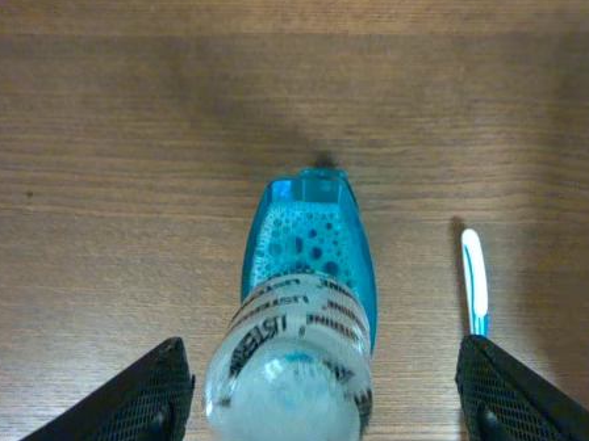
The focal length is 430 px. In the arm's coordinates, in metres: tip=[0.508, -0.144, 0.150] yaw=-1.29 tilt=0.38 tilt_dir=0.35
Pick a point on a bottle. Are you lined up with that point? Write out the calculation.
Bottle: pixel (288, 386)
Spot straight below the gripper: (324, 359)
Error right in the picture ≈ -0.007 m
Error up in the picture ≈ 0.001 m
Picture right, in the arm's axes = (cos(yaw), sin(yaw)) = (cos(-1.29), sin(-1.29)) = (0.277, -0.961)
Picture up, in the arm's axes = (-sin(yaw), cos(yaw)) = (0.961, 0.277)
Move = error right × picture right + error up × picture up = -0.007 × (0.277, -0.961) + 0.001 × (0.961, 0.277) = (-0.001, 0.007) m
Target = tip + move = (0.508, -0.144) + (-0.001, 0.007) = (0.507, -0.137) m
Distance to move = √((-0.001)² + 0.007²) = 0.007 m
Lined up (within 0.02 m)? 0.007 < 0.02, so yes
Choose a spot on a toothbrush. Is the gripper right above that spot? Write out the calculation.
Toothbrush: pixel (472, 247)
Spot straight below the gripper: (324, 359)
Error right in the picture ≈ 0.078 m
Error up in the picture ≈ 0.000 m
Picture right, in the arm's axes = (cos(yaw), sin(yaw)) = (cos(-1.29), sin(-1.29)) = (0.277, -0.961)
Picture up, in the arm's axes = (-sin(yaw), cos(yaw)) = (0.961, 0.277)
Move = error right × picture right + error up × picture up = 0.078 × (0.277, -0.961) + 0.000 × (0.961, 0.277) = (0.022, -0.075) m
Target = tip + move = (0.508, -0.144) + (0.022, -0.075) = (0.530, -0.219) m
Distance to move = √(0.022² + (-0.075)²) = 0.078 m
Lined up (within 0.02 m)? 0.078 ≥ 0.02, so no
